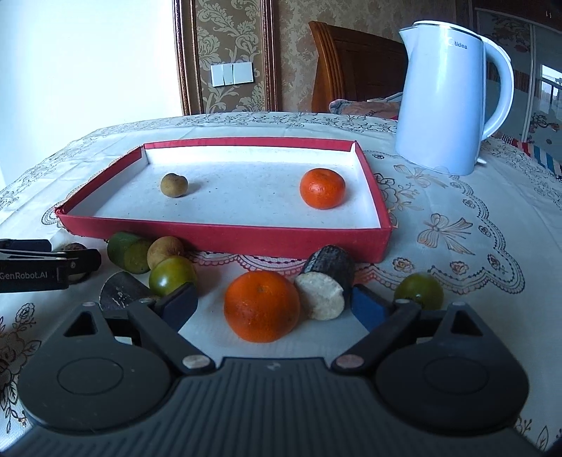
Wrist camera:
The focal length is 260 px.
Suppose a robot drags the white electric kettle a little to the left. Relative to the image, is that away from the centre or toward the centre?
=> toward the centre
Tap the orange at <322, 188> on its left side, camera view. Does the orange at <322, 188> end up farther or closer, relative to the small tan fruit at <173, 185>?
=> farther
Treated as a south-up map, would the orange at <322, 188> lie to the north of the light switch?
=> yes
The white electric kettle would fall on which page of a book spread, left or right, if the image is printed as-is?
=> right
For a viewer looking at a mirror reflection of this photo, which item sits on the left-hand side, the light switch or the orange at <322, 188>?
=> the orange
